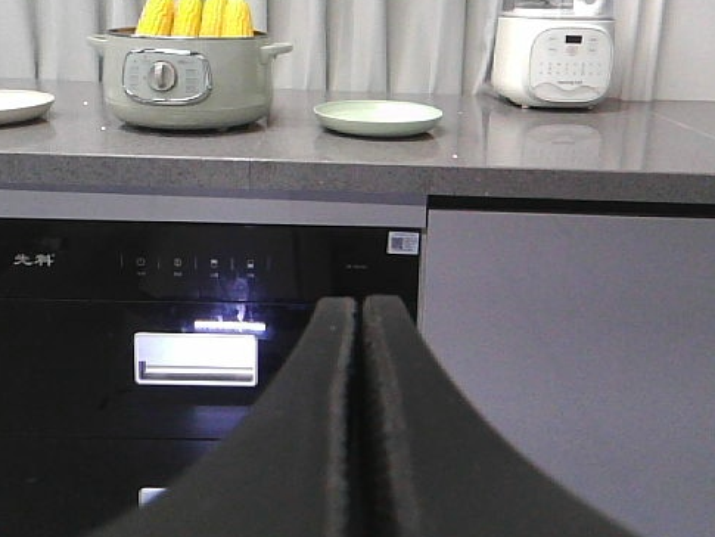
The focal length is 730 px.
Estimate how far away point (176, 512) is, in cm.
6.1
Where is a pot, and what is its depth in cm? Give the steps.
Pixel: (164, 81)
Opposite edges: (102, 77), (270, 82)
Span in the image = sqrt((270 - 102)^2 + (82 - 77)^2) = 168 px
Actual span ≈ 23.6 cm
Distance from the camera = focal length * actual span / span in the image = 730 * 23.6 / 168 = 102.5 cm
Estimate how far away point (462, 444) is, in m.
0.075
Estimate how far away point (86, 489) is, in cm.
103.2
